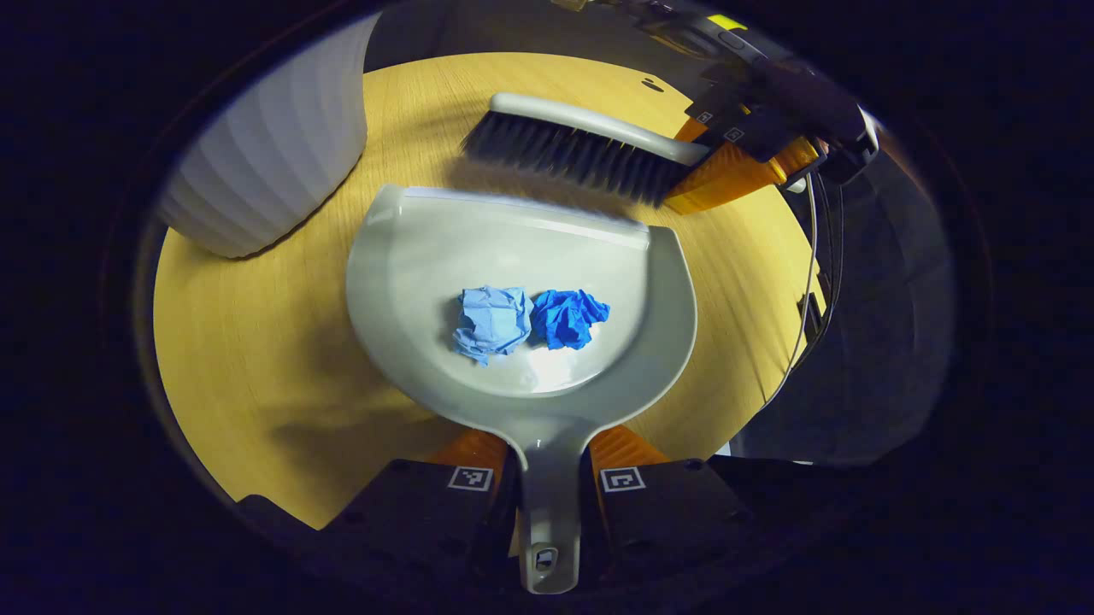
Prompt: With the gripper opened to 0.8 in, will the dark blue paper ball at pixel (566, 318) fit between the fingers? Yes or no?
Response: No

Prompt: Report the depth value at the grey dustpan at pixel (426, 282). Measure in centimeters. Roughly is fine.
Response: 14

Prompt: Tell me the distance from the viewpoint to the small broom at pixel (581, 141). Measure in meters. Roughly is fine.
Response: 0.13

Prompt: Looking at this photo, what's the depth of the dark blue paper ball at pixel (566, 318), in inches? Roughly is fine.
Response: 6

